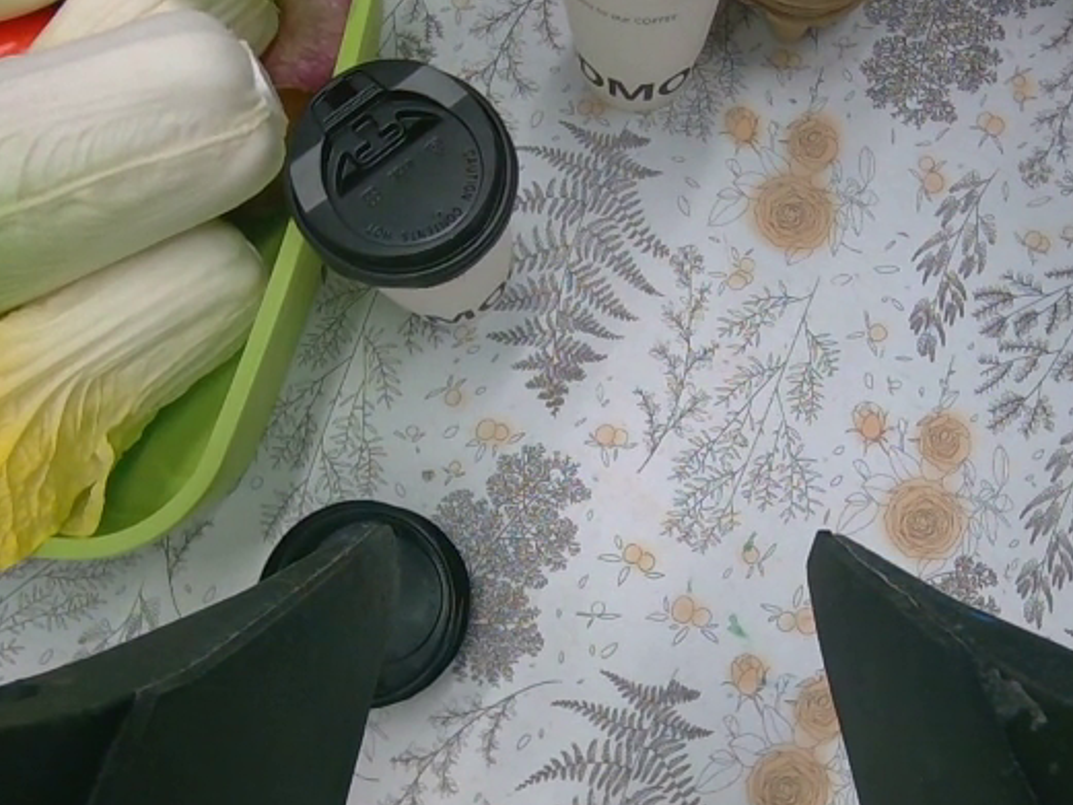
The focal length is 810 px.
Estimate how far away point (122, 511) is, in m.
0.394
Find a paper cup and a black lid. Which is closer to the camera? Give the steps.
Paper cup: at (637, 38), depth ≈ 35.9 cm
Black lid: at (400, 182), depth ≈ 30.5 cm
Compare the depths: 30.5 < 35.9
Answer: black lid
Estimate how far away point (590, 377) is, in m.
0.414
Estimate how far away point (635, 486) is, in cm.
40.6
